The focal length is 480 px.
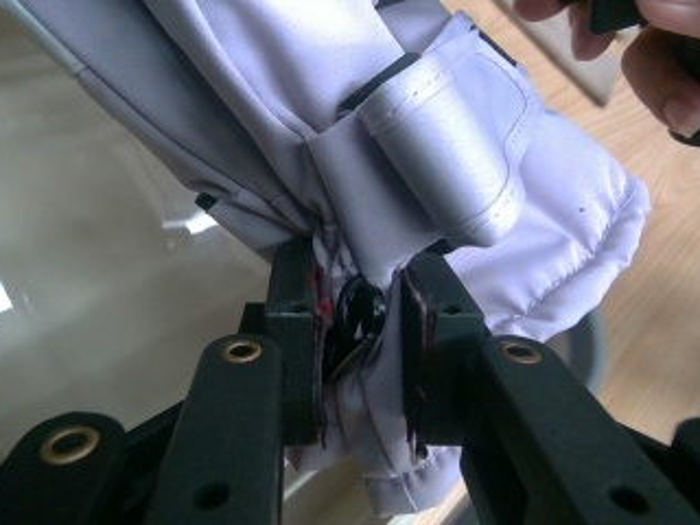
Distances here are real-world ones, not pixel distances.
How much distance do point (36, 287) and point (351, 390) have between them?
150mm

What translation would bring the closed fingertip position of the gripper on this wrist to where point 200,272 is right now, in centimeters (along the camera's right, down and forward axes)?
(-6.8, -0.3, 9.7)

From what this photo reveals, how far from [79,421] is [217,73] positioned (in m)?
0.060

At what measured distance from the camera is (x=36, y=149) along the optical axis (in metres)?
0.198

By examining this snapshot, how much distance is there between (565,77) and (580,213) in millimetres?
379

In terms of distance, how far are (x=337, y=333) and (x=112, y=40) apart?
69 mm

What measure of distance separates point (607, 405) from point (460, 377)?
25.8cm

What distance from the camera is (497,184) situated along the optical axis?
8.4 centimetres

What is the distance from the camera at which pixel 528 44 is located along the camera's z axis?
0.442m

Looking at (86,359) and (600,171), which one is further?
(86,359)

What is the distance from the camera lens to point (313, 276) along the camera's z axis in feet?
0.292

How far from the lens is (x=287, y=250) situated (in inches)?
3.76

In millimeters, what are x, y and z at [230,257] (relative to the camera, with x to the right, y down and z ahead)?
(-57, -3, 221)

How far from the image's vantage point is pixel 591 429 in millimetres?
59

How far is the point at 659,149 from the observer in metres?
0.467

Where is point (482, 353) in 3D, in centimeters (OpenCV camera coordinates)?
(2.0, 1.4, 7.5)

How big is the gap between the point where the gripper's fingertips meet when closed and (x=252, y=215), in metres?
0.032

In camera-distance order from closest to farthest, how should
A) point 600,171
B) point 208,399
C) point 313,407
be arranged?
1. point 208,399
2. point 313,407
3. point 600,171

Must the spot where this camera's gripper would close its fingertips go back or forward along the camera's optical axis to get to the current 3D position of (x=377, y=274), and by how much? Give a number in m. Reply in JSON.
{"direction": "back", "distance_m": 0.022}

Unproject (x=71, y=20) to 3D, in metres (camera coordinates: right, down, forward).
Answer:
(-0.050, -0.043, 0.081)

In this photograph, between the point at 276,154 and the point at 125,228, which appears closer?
the point at 276,154

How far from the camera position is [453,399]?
0.083m

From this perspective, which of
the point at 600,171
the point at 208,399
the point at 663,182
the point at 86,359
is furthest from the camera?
the point at 663,182

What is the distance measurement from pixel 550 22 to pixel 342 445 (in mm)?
509

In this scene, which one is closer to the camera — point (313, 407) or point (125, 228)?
point (313, 407)

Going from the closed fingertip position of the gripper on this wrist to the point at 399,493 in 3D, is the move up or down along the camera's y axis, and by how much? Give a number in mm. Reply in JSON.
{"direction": "down", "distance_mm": 40}

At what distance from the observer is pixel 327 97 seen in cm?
8.5
